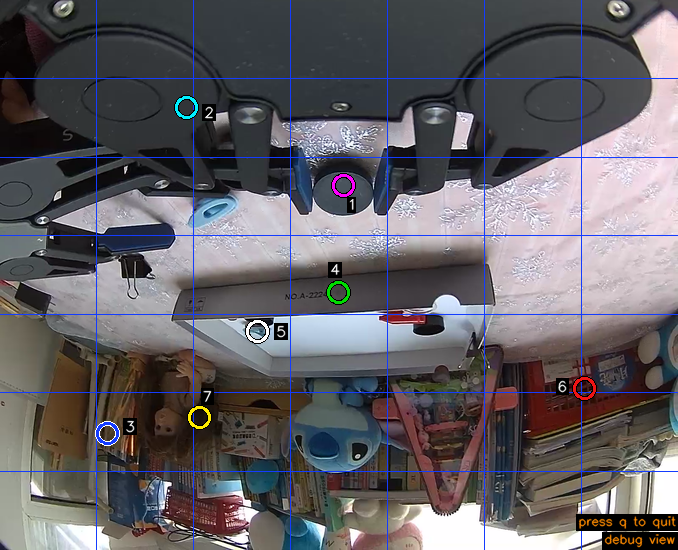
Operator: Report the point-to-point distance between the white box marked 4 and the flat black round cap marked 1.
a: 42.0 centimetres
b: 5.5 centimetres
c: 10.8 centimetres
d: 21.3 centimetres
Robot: c
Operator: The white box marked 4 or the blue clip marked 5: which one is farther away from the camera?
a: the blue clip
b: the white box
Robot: a
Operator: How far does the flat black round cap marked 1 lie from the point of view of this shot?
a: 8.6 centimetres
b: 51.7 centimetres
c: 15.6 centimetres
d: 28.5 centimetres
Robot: c
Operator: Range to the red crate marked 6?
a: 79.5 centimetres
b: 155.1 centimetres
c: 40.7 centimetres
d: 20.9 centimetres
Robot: c
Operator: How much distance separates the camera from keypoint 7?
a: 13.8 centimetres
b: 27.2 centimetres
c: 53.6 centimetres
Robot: c
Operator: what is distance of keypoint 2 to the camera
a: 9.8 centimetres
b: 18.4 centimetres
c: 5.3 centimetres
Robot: c
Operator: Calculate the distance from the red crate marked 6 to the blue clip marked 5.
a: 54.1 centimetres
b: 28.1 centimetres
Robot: a
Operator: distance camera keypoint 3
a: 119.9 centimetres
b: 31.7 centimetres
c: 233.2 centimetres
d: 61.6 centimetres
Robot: d
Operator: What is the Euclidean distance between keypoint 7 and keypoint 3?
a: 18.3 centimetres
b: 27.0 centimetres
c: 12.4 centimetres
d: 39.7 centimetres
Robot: d
